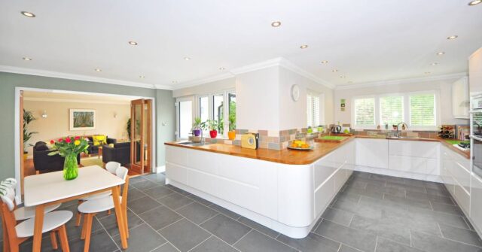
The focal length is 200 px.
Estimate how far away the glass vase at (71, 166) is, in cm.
221.9
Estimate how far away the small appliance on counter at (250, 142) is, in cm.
316.8
